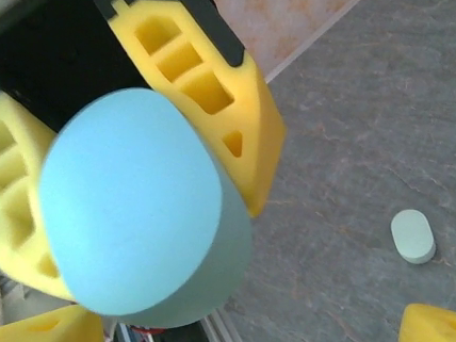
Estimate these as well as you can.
the pale mint oval case at pixel 145,214, width
Give it in inches. Format: JSON -> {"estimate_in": 1.6}
